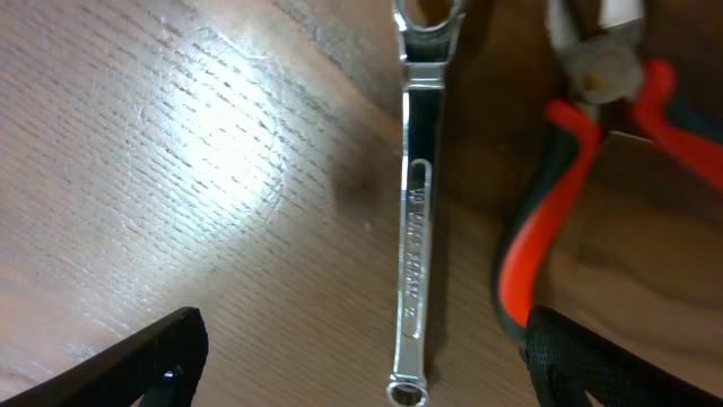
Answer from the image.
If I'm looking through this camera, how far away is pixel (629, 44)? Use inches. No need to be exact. Approximately 3 inches
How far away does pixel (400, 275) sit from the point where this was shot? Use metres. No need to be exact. Approximately 0.12 metres
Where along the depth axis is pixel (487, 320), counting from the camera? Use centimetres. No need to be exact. Approximately 14 centimetres
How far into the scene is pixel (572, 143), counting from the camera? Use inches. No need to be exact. Approximately 4 inches
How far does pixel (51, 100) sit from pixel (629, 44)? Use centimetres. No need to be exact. Approximately 17 centimetres
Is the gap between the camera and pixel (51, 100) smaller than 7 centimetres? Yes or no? No
